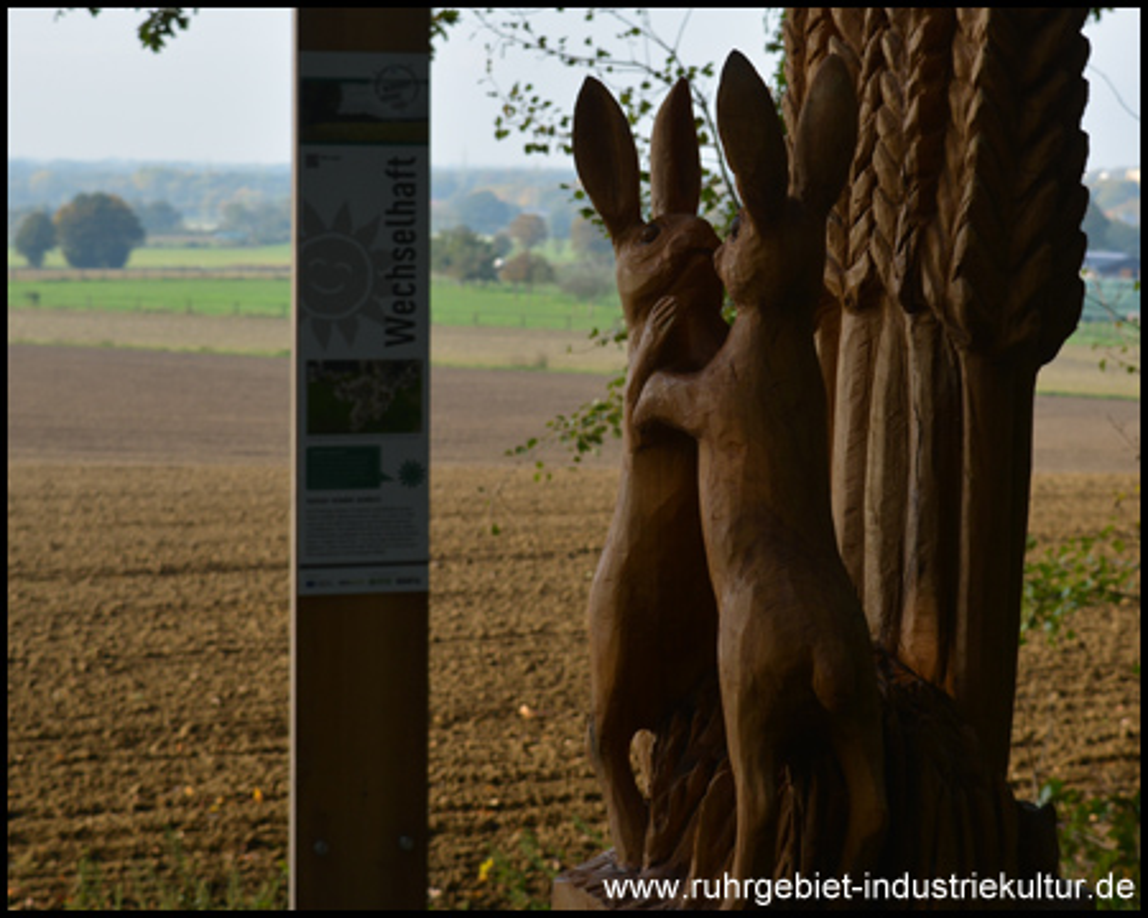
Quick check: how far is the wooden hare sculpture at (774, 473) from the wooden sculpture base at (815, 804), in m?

roughly 0.41 metres

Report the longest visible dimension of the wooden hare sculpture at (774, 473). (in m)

roughly 0.98 metres

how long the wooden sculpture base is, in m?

roughly 0.63 metres

